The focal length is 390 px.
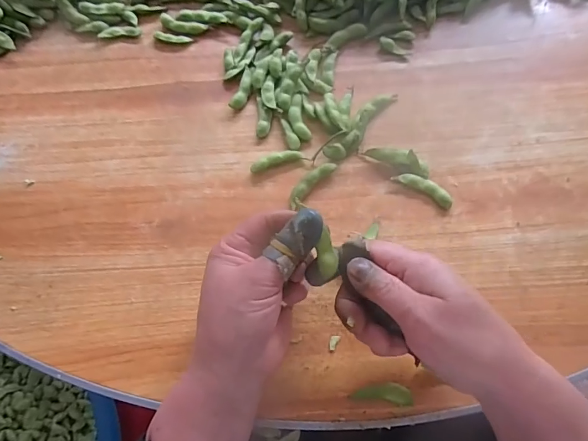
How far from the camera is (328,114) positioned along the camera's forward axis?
37.6cm

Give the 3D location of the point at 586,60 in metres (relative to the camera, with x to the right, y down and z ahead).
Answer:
(0.302, -0.164, 0.407)

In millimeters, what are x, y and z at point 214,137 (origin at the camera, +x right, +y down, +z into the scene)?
(-76, -79, 388)

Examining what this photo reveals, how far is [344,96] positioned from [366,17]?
0.103m

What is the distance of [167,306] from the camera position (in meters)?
0.318

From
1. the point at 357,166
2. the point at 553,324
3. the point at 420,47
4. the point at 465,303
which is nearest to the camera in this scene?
the point at 465,303

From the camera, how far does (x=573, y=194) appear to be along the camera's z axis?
346 mm

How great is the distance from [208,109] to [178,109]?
30 mm

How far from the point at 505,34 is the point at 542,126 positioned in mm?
124

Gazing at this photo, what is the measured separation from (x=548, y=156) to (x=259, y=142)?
0.272 meters

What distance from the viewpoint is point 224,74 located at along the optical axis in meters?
0.419

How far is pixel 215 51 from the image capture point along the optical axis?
0.436m

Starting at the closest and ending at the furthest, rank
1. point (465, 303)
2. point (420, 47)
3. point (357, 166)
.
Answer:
point (465, 303) < point (357, 166) < point (420, 47)

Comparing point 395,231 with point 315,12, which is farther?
point 315,12

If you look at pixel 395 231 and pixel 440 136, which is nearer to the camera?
pixel 395 231

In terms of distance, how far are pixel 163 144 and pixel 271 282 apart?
21.0 centimetres

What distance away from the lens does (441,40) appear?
42.8cm

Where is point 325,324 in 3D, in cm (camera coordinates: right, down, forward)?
(2.6, 8.5, 30.9)

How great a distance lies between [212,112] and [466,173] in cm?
25.1

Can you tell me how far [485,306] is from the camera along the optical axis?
0.215 m

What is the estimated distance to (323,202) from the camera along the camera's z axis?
0.352 m

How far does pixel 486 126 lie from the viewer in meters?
0.376

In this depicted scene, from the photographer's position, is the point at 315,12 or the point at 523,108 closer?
the point at 523,108
